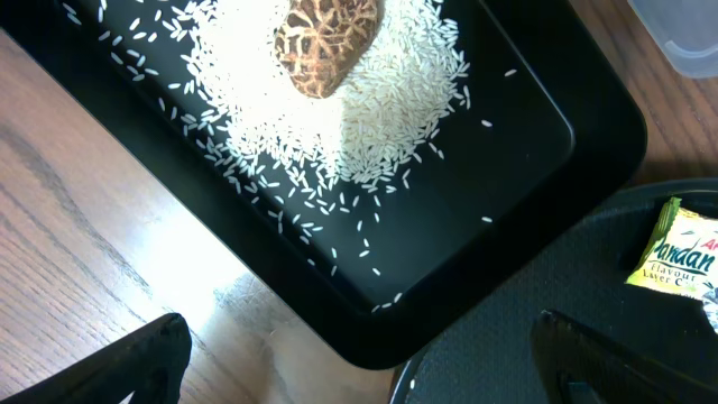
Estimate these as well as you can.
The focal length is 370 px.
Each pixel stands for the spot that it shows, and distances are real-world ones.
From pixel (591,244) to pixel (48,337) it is 33.8 cm.
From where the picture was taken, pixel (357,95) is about 19.6 cm away.
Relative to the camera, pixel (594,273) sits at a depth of 22.7 cm.
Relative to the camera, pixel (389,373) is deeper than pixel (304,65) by 6.8 cm.
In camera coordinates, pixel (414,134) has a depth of 20.2 cm.
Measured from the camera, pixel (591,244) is 22.3 cm away.
